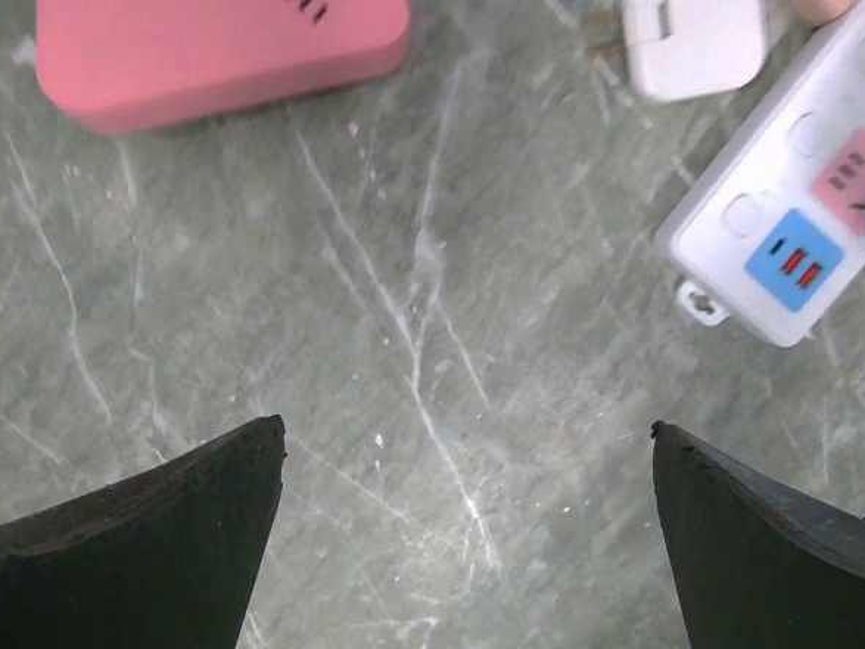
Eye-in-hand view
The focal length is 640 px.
If this photo were printed and then turned round through a half circle, which side would the pink adapter at (148, 62) be on, right or left?
(a) right
(b) left
a
Working left-to-right across the frame, which of the white power strip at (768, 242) and the pink adapter at (148, 62) gets handled last, the pink adapter at (148, 62) or the white power strip?
(a) the pink adapter
(b) the white power strip
b
To bring the white adapter at (694, 40) to the middle of the view, should the viewport pan left or right?
(a) right
(b) left
a
If this photo were rotated 180 degrees, which would then sit nearer the bottom edge, the white power strip or the pink adapter at (148, 62)?
(a) the white power strip
(b) the pink adapter
b
